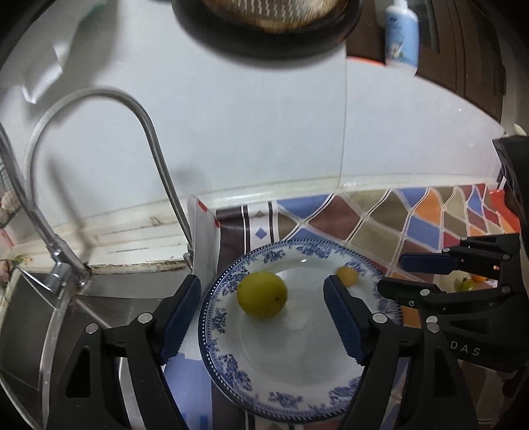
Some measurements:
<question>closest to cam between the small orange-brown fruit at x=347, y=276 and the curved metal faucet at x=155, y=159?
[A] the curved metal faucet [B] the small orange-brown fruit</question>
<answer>[A] the curved metal faucet</answer>
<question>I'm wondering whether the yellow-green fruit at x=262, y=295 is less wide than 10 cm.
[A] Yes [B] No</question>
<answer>[A] Yes</answer>
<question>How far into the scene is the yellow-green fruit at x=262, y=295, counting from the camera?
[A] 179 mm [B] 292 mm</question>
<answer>[A] 179 mm</answer>
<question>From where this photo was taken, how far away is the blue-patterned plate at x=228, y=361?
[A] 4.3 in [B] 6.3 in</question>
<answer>[B] 6.3 in</answer>
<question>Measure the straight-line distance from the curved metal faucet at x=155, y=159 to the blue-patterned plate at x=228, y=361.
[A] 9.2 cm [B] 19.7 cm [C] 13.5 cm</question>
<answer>[B] 19.7 cm</answer>
